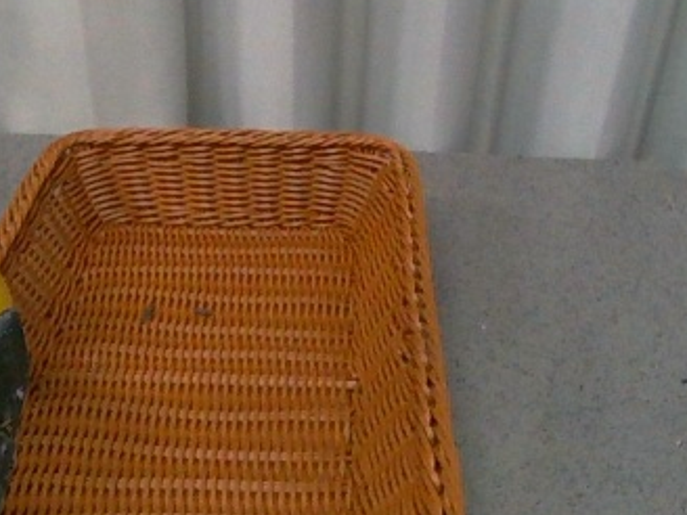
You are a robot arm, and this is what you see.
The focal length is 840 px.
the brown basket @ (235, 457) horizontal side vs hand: Left
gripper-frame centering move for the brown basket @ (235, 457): Left: 3.3 cm, down: 26.5 cm
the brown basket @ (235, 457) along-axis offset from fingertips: 19.8 cm
